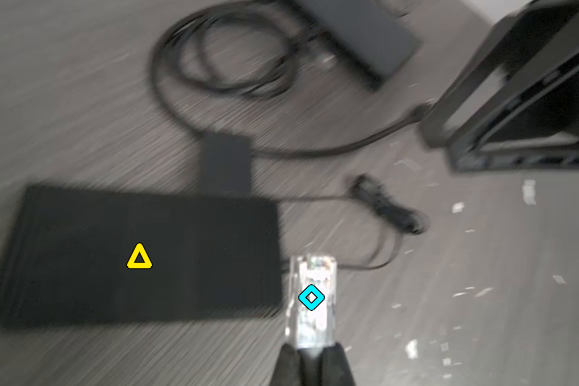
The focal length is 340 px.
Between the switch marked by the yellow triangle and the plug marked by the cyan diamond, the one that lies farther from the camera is the switch.
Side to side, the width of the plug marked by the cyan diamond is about 0.5 inches.
